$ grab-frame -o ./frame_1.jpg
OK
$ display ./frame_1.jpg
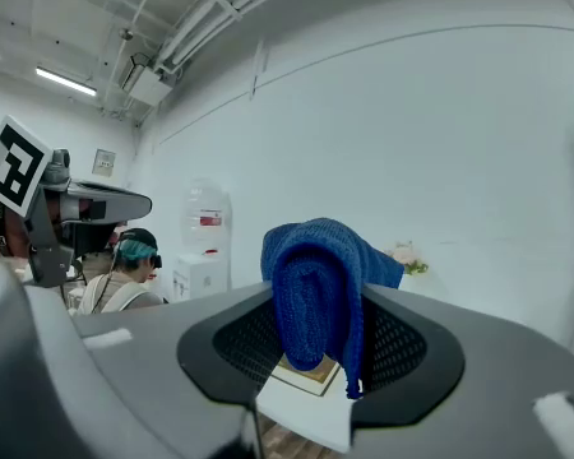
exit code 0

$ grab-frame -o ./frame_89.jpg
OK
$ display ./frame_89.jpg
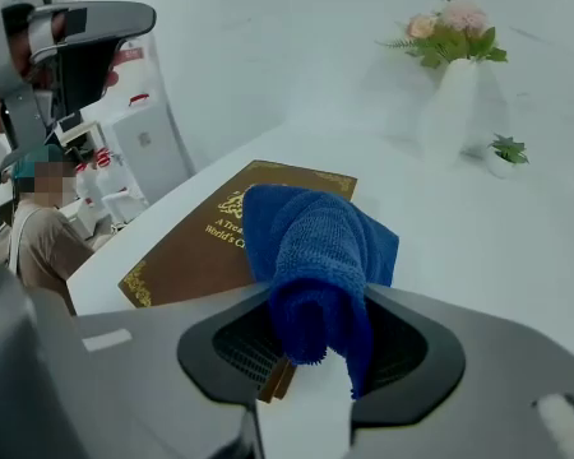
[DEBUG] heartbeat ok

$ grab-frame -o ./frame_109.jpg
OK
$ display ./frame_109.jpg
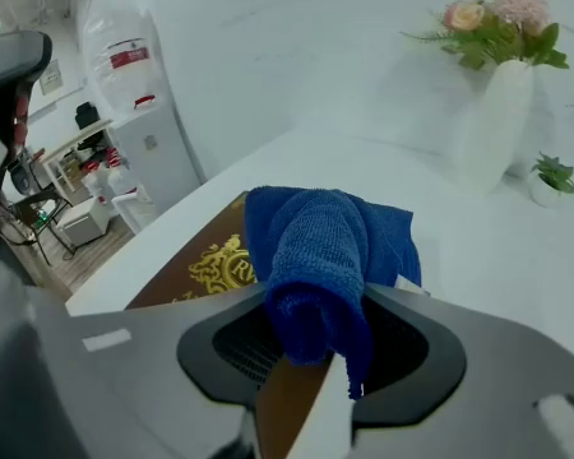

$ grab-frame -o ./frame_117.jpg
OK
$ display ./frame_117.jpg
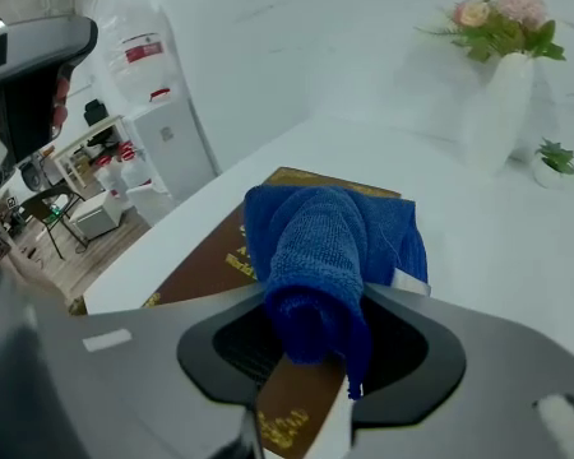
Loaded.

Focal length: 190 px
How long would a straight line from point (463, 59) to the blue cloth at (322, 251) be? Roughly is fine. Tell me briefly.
Just about 44cm.

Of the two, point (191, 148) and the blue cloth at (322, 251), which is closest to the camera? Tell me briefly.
It looks like the blue cloth at (322, 251) is nearer.

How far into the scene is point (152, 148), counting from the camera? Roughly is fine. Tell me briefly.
About 76cm.

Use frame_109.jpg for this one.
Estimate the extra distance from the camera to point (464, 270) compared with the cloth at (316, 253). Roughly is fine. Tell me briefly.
6cm behind.

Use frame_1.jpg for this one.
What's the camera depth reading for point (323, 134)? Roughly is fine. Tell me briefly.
Around 92cm.

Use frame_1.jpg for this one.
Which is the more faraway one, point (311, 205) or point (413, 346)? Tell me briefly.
Point (311, 205) is the farther one.

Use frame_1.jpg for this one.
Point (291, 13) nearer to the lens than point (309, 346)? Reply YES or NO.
NO

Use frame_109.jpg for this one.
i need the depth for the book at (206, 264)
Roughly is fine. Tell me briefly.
I'd estimate 16cm.

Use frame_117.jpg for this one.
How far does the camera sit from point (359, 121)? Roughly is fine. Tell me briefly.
Close to 40cm.

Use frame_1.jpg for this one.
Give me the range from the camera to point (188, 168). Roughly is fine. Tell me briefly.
187cm from the camera.

